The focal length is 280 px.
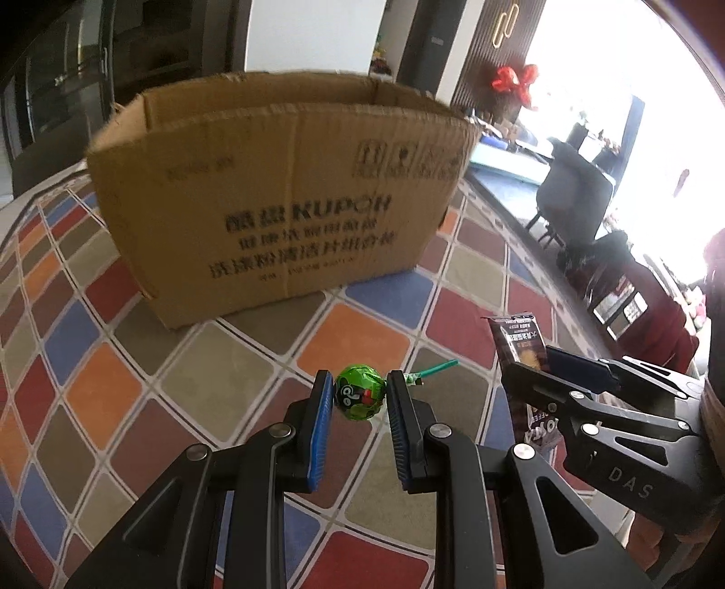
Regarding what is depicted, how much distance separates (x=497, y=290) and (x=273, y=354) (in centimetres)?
23.4

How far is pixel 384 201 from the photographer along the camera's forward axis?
16.9 centimetres

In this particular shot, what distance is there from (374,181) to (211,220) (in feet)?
0.310

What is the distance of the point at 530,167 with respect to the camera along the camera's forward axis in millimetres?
2246

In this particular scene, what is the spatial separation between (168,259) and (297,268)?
0.089 m

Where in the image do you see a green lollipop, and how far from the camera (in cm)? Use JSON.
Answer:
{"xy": [359, 399], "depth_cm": 11.2}

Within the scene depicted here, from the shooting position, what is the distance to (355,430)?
0.170 meters

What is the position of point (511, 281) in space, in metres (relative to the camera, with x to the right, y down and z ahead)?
(0.179, -0.031, 0.292)

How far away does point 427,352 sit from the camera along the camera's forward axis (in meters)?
0.215

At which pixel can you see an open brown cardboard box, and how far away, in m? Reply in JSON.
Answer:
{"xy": [290, 200], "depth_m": 0.139}

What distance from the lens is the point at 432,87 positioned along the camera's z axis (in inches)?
86.19

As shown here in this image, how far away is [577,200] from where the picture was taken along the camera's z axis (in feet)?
2.980

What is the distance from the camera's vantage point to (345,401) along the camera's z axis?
0.114 meters

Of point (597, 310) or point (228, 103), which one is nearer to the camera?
point (228, 103)

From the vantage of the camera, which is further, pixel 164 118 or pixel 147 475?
pixel 164 118

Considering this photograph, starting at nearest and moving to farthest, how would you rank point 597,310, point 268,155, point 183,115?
1. point 268,155
2. point 183,115
3. point 597,310

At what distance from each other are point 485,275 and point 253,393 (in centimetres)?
25.9

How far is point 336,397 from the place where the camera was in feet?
0.378

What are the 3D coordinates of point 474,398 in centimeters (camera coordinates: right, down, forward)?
(9.1, 7.1, 19.8)
